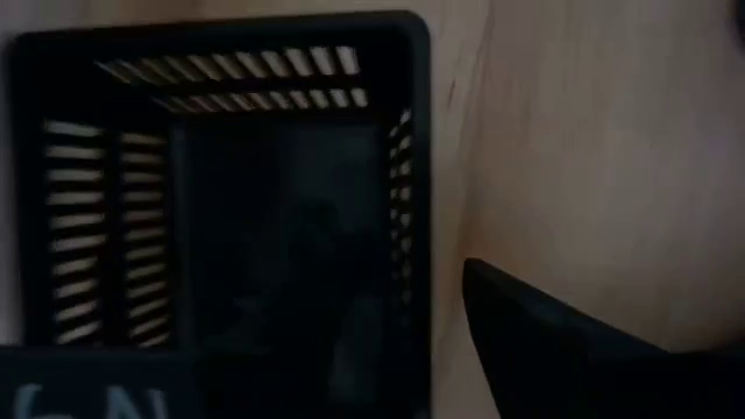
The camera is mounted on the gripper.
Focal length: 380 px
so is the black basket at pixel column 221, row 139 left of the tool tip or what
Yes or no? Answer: yes
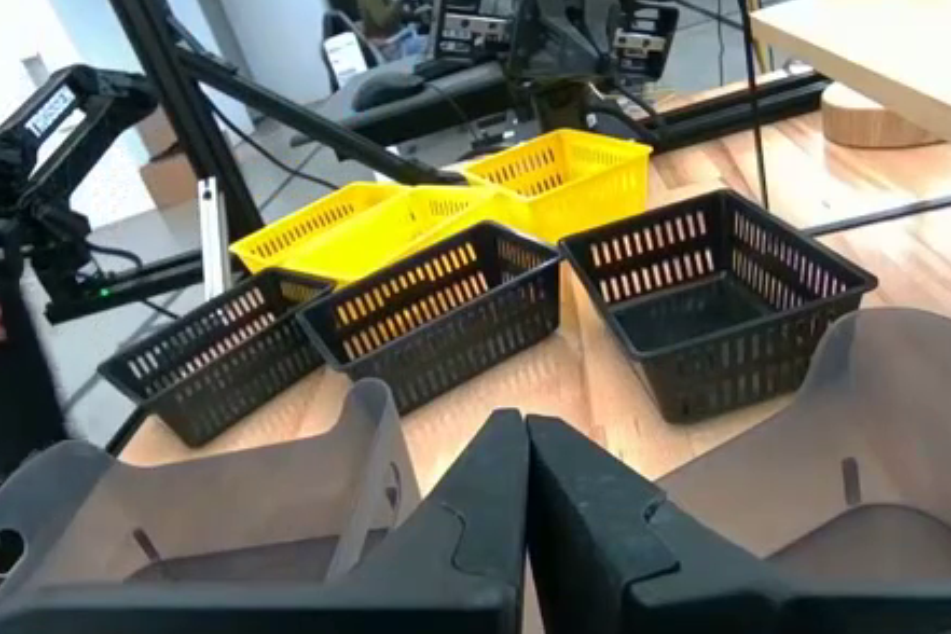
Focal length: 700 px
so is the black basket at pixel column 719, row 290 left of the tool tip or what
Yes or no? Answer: no
